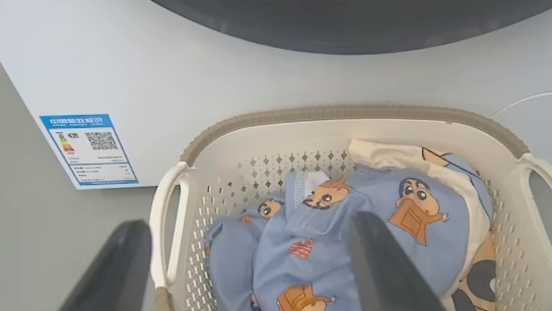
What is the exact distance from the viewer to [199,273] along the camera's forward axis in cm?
42.1

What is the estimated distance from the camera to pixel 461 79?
0.43m

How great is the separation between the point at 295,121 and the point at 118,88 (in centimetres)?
15.8

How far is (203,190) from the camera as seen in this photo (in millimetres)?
442

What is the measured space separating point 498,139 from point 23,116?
21.64 inches

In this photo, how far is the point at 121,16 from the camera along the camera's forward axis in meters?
0.37

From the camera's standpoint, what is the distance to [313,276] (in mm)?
396

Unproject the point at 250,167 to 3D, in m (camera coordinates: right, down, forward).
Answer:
(-0.025, 0.011, 0.475)

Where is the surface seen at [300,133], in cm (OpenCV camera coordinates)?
(2.2, -2.0, 45.5)

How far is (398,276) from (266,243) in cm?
35.5

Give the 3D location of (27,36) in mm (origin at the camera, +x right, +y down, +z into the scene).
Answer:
(-196, -94, 385)

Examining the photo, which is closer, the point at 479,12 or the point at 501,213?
the point at 479,12

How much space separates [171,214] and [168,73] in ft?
0.47

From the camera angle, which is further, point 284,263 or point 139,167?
point 139,167

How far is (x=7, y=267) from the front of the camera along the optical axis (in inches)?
20.22

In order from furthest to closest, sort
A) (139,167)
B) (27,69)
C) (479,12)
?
(139,167) > (27,69) > (479,12)

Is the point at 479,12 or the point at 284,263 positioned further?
the point at 284,263

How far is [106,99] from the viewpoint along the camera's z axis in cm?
44.1

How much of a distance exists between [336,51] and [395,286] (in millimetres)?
290

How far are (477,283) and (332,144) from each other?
0.561 feet

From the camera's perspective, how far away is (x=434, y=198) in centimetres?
38.5

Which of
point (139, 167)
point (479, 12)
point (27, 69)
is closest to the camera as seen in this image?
point (479, 12)

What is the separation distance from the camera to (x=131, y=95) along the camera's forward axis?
0.44m
